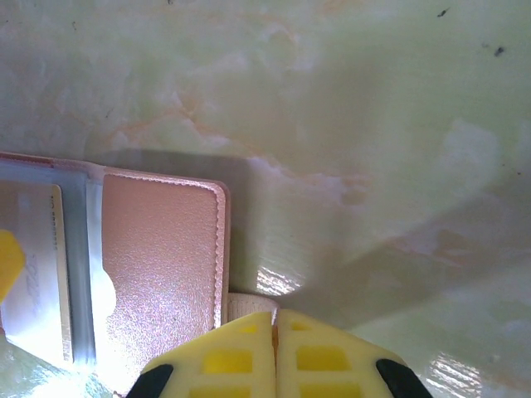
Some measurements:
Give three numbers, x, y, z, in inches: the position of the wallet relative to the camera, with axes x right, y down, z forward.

(-1.9, 1.2, 4.7)

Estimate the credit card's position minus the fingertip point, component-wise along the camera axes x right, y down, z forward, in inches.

(-4.2, 0.5, 2.0)

